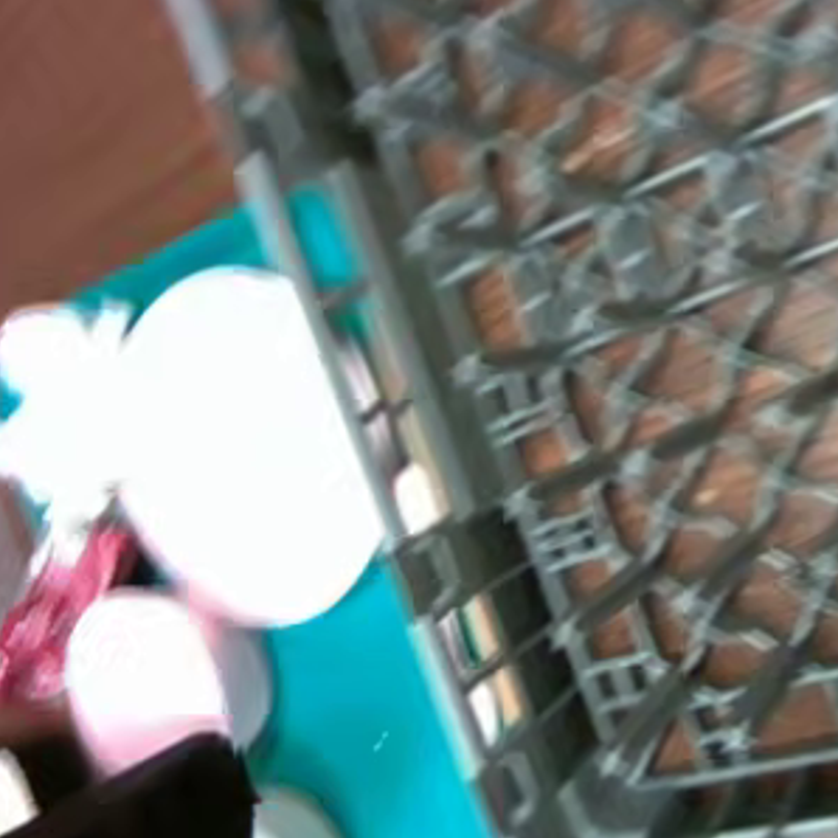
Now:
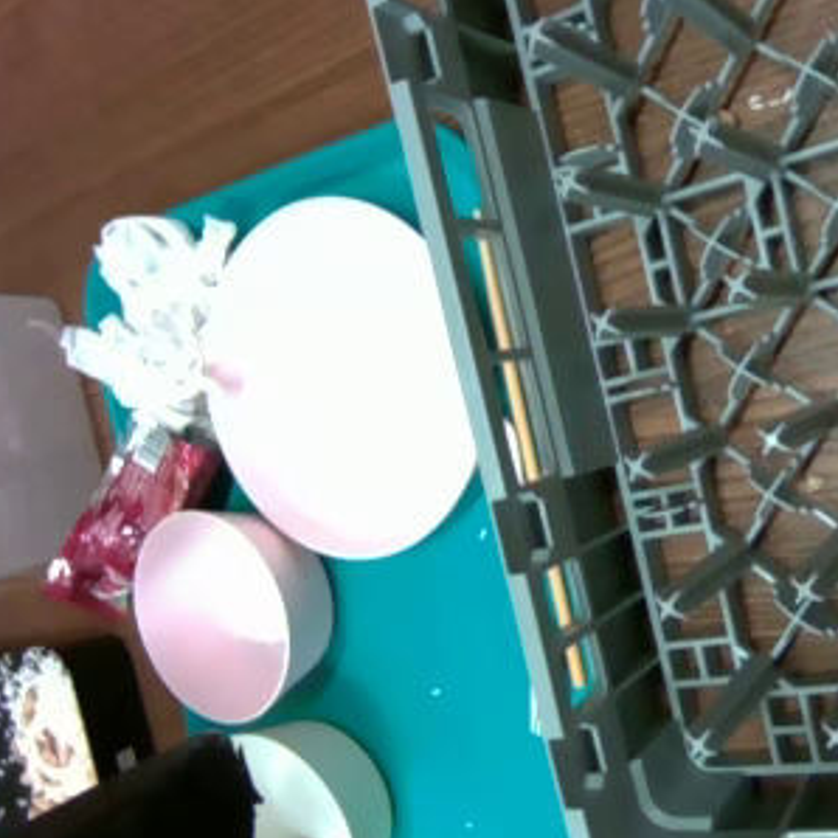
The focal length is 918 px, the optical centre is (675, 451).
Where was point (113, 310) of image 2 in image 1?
[17, 407]
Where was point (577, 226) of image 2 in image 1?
[448, 277]
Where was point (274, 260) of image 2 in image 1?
[169, 336]
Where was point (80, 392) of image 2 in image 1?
out of view
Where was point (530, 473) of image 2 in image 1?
[431, 518]
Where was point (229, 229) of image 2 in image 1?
[125, 309]
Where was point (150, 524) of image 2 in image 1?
[77, 613]
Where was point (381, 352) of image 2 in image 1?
[282, 418]
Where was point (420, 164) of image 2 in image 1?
[277, 237]
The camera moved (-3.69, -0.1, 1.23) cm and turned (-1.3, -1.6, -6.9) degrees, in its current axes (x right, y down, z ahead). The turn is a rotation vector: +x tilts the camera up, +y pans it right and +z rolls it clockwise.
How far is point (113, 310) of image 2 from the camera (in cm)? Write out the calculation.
Same point in image 1: (17, 407)
Lens distortion: too large to triangulate
Depth by eye ≈ 53.5 cm
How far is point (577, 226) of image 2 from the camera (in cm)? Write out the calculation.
Same point in image 1: (448, 277)
Lens distortion: small
Corrected for the turn = (448, 277) rotated by (1.3, 1.6, 6.9) degrees = (498, 232)
Disparity in x = 498 - 577 = -79 px
Pixels from centre = 498 - 675 = -177 px
Depth = (focal length × move right - pixels from centre × move ahead) / disparity = (918 × (-3.69) - (-177) × 1.23) / (-79) = (-3387.42 - (-217.71)) / (-79) = -3169.71 / (-79) = 40.1 cm
